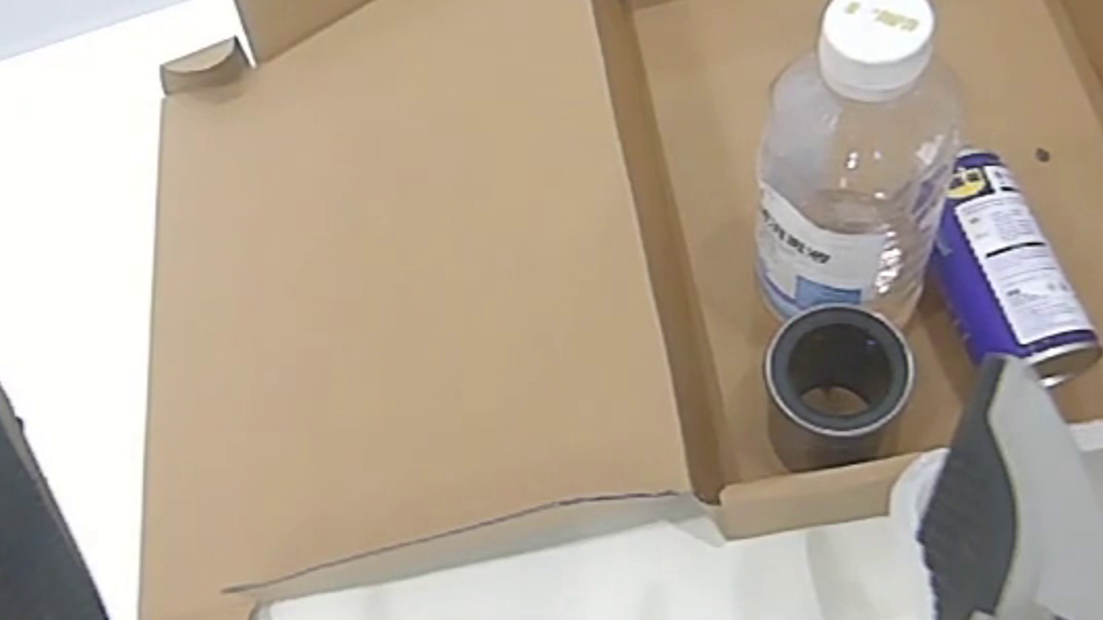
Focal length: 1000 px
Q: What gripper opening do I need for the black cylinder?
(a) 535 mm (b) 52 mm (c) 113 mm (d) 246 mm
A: b
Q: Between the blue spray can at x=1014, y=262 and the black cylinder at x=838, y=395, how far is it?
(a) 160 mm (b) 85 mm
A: b
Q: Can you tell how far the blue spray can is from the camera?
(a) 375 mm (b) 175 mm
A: a
